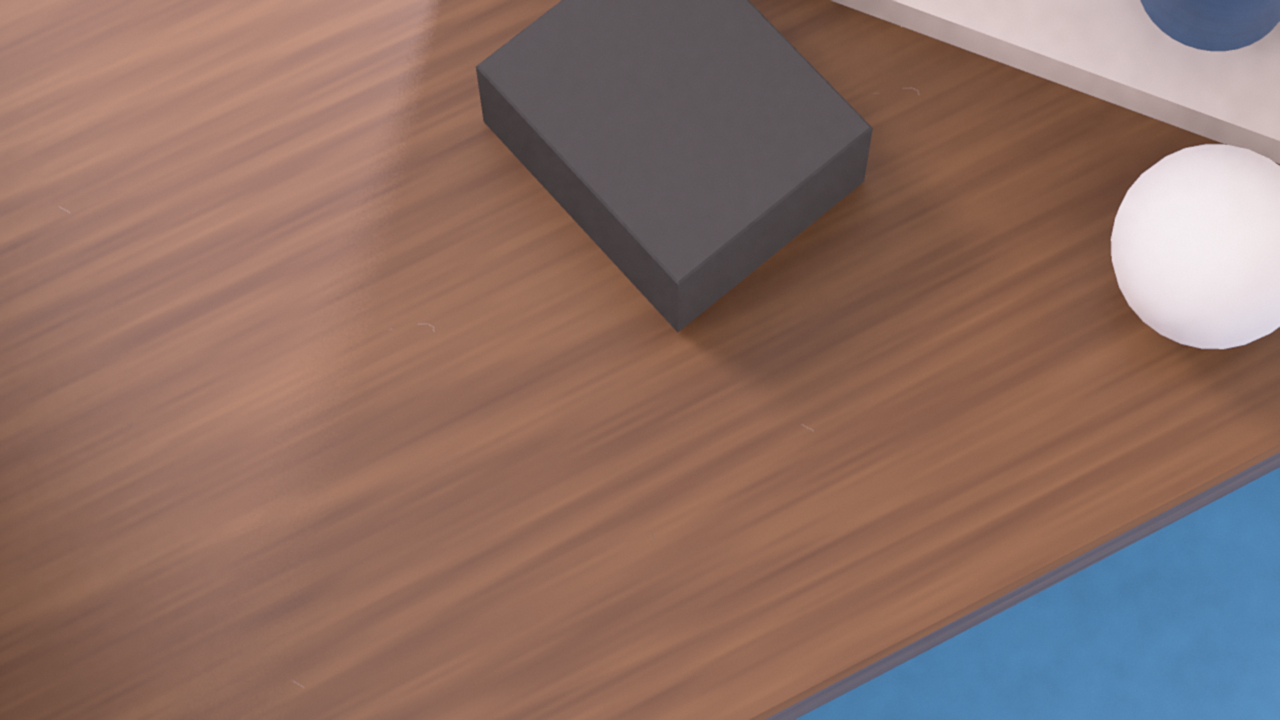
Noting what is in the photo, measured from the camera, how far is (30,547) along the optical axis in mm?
948

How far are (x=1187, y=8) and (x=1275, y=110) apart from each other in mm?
51

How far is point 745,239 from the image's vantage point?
3.091 ft

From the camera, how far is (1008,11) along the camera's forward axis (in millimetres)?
992

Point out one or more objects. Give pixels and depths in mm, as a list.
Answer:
- ball (1203,246): 912 mm

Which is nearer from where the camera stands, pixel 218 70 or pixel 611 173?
pixel 611 173

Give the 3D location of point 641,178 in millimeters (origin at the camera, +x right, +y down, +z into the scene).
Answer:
(0, -59, 941)

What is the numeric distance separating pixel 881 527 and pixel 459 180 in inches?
7.39

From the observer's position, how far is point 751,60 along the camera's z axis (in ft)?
3.131

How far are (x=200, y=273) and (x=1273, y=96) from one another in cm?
36.9

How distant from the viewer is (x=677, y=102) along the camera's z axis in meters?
0.950

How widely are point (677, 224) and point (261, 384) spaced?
15.1 centimetres

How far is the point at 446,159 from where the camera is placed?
3.259 feet

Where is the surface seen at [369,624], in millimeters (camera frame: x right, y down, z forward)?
(-88, 86, 938)

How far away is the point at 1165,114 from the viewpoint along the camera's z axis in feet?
3.250

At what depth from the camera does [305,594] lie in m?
0.942
